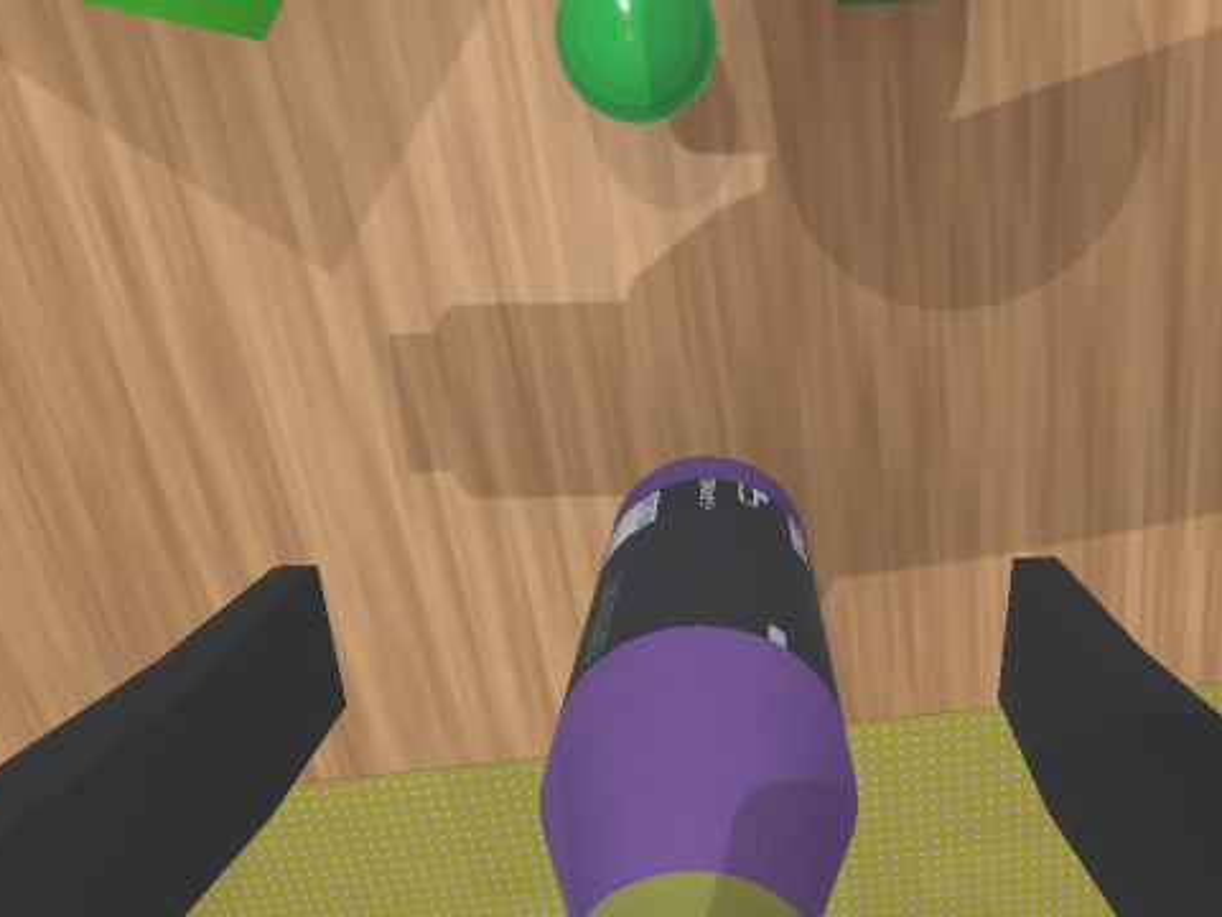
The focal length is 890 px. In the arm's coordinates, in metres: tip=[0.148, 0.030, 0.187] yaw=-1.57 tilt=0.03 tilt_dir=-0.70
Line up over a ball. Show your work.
Ball: at (635, 54)
Where the gripper would land: (692, 405)
Gap right in the image ≈ -0.007 m
Gap up in the image ≈ 0.071 m
Image right, in the arm's axes = (cos(yaw), sin(yaw)) = (cos(-1.57), sin(-1.57)) = (0.001, -1.000)
Image up, in the arm's axes = (-sin(yaw), cos(yaw)) = (1.000, 0.001)
Move = gap right · image right + gap up · image up = -0.007 · (0.001, -1.000) + 0.071 · (1.000, 0.001) = (0.071, 0.007) m
New position = tip + move = (0.148, 0.030) + (0.071, 0.007) = (0.219, 0.037) m
Length of the move = √(0.071² + 0.007²) = 0.071 m
Lined up already (within 0.02 m)? 0.071 ≥ 0.02, so no
